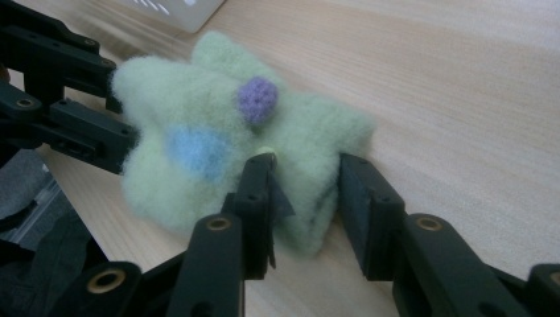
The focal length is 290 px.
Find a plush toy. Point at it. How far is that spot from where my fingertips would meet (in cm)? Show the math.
Where the fingertips would meet: at (302, 175), depth ≈ 11.2 cm
Plush toy: at (213, 108), depth ≈ 9.7 cm
Forward = object depth − fingertip depth = 9.7 − 11.2 = -1.5 cm
Right of the fingertips ≈ -3.1 cm
Down from the fingertips ≈ -2.3 cm
Straight-line distance = √(forward² + right² + down²) = √((-1.5)² + (-3.1)² + (-2.3)²) = 4.1 cm
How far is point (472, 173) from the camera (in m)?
0.107
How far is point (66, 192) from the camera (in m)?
0.188
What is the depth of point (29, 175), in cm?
136.2
